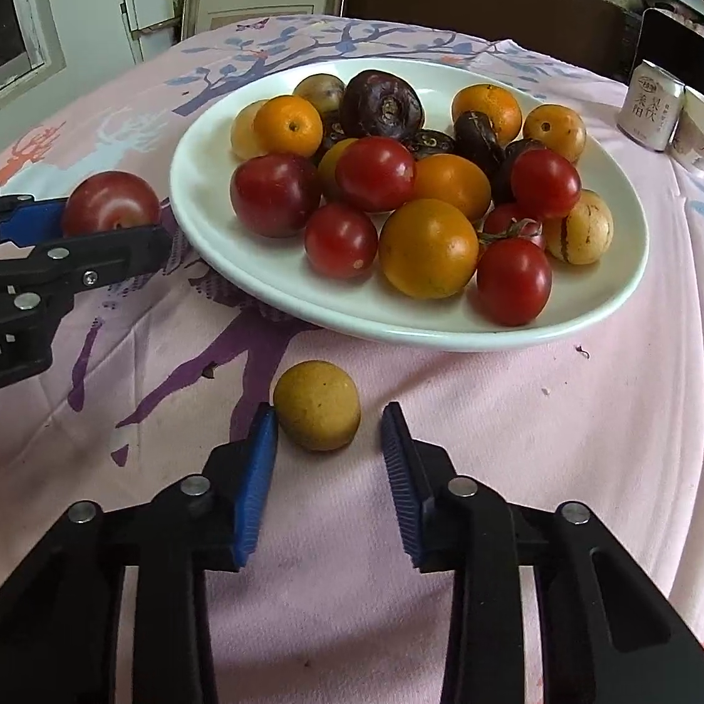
est. distance the tablecloth located at <548, 454> to the small brown fruit located at <317, 405> = 3in.
the small brown fruit located at <317, 405> - width = 1in.
depth at the tablecloth located at <548, 454> = 5in.
the small brown fruit located at <317, 405> depth estimate = 4in.
